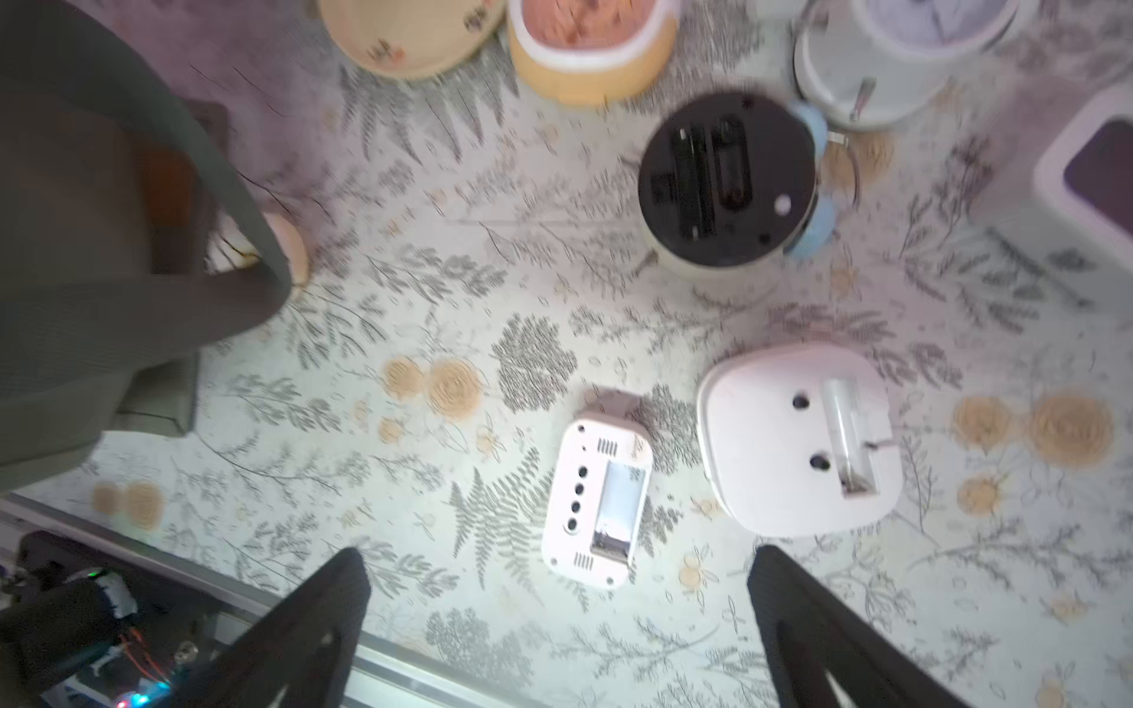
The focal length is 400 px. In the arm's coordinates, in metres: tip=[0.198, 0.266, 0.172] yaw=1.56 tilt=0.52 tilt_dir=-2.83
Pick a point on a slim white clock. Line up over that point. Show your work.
Slim white clock: at (597, 503)
Going straight down, the gripper lands at: (605, 447)
Error right in the image ≈ -0.005 m
Error up in the image ≈ -0.032 m
Image right, in the arm's axes = (cos(yaw), sin(yaw)) = (cos(1.56), sin(1.56)) = (0.011, 1.000)
Image up, in the arm's axes = (-sin(yaw), cos(yaw)) = (-1.000, 0.011)
Move = error right · image right + error up · image up = -0.005 · (0.011, 1.000) + (-0.032) · (-1.000, 0.011) = (0.032, -0.005) m
Goal = tip + move = (0.198, 0.266) + (0.032, -0.005) = (0.230, 0.261) m
Distance to move = √(0.032² + (-0.005)²) = 0.032 m
Lined up before moving (within 0.02 m)? 0.032 ≥ 0.02, so no
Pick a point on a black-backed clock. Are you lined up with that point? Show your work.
Black-backed clock: at (725, 184)
Going straight down, the gripper lands at: (605, 447)
Error right in the image ≈ 0.063 m
Error up in the image ≈ 0.131 m
Image right, in the arm's axes = (cos(yaw), sin(yaw)) = (cos(1.56), sin(1.56)) = (0.011, 1.000)
Image up, in the arm's axes = (-sin(yaw), cos(yaw)) = (-1.000, 0.011)
Move = error right · image right + error up · image up = 0.063 · (0.011, 1.000) + 0.131 · (-1.000, 0.011) = (-0.130, 0.064) m
Goal = tip + move = (0.198, 0.266) + (-0.130, 0.064) = (0.068, 0.330) m
Distance to move = √((-0.130)² + 0.064²) = 0.145 m
Lined up (within 0.02 m)? 0.145 ≥ 0.02, so no
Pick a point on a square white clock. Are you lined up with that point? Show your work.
Square white clock: at (796, 439)
Going straight down, the gripper lands at: (605, 447)
Error right in the image ≈ 0.100 m
Error up in the image ≈ 0.009 m
Image right, in the arm's axes = (cos(yaw), sin(yaw)) = (cos(1.56), sin(1.56)) = (0.011, 1.000)
Image up, in the arm's axes = (-sin(yaw), cos(yaw)) = (-1.000, 0.011)
Move = error right · image right + error up · image up = 0.100 · (0.011, 1.000) + 0.009 · (-1.000, 0.011) = (-0.008, 0.100) m
Goal = tip + move = (0.198, 0.266) + (-0.008, 0.100) = (0.190, 0.366) m
Distance to move = √((-0.008)² + 0.100²) = 0.100 m
Lined up (within 0.02 m)? 0.100 ≥ 0.02, so no
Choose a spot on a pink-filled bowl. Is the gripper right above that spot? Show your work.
Pink-filled bowl: at (589, 50)
Going straight down, the gripper lands at: (605, 447)
Error right in the image ≈ -0.009 m
Error up in the image ≈ 0.216 m
Image right, in the arm's axes = (cos(yaw), sin(yaw)) = (cos(1.56), sin(1.56)) = (0.011, 1.000)
Image up, in the arm's axes = (-sin(yaw), cos(yaw)) = (-1.000, 0.011)
Move = error right · image right + error up · image up = -0.009 · (0.011, 1.000) + 0.216 · (-1.000, 0.011) = (-0.216, -0.007) m
Goal = tip + move = (0.198, 0.266) + (-0.216, -0.007) = (-0.018, 0.259) m
Distance to move = √((-0.216)² + (-0.007)²) = 0.216 m
Lined up (within 0.02 m)? 0.216 ≥ 0.02, so no
